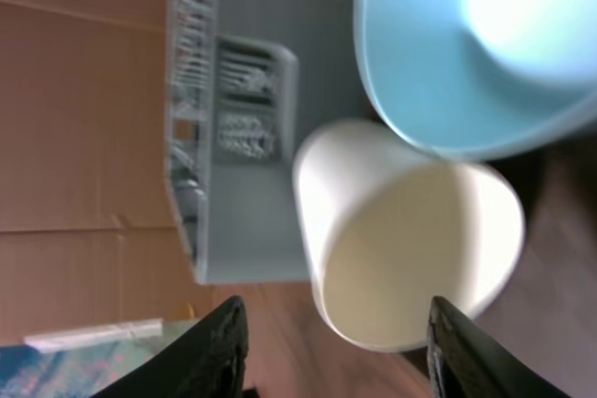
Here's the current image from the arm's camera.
Input: Is the strip of image to the left of the light blue bowl at pixel (467, 112) narrower than the strip to its right?
Output: No.
Input: Does a rightward nudge carry the light blue bowl at pixel (467, 112) away from the centre or toward the centre of the image?
Output: Away from the centre.
